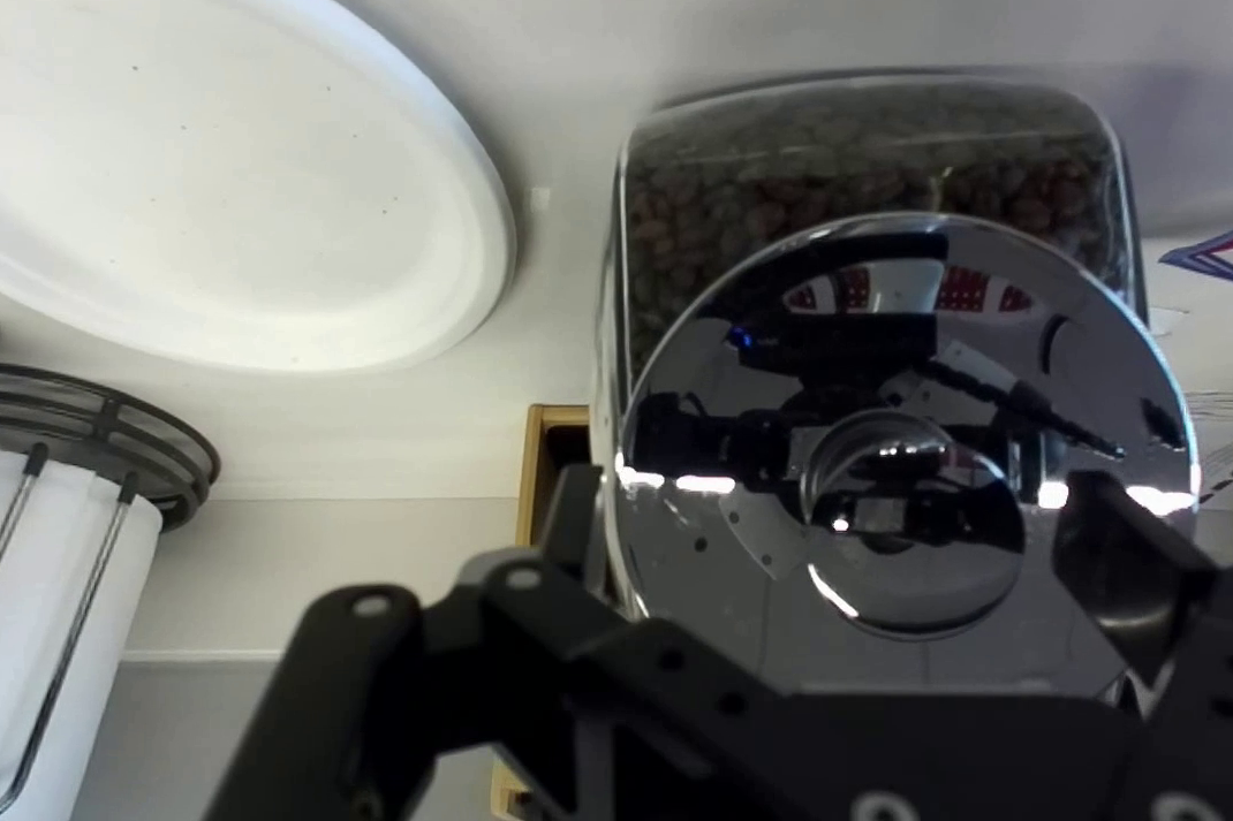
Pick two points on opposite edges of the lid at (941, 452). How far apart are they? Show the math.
Real span ~ 12.0 cm
Edges: (620, 445), (1194, 458)
Apparent span = sqrt((1194 - 620)**2 + (458 - 445)**2) = 574 px
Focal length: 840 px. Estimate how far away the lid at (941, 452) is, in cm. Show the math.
Distance = focal length * real span / apparent span = 840 * 12.0 / 574 = 17.6 cm
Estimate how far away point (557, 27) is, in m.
0.261
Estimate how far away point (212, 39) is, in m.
0.264
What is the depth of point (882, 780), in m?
0.072
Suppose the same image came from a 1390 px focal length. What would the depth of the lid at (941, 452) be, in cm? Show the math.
Distance = focal length * real span / apparent span = 1390 * 12.0 / 574 = 29.1 cm
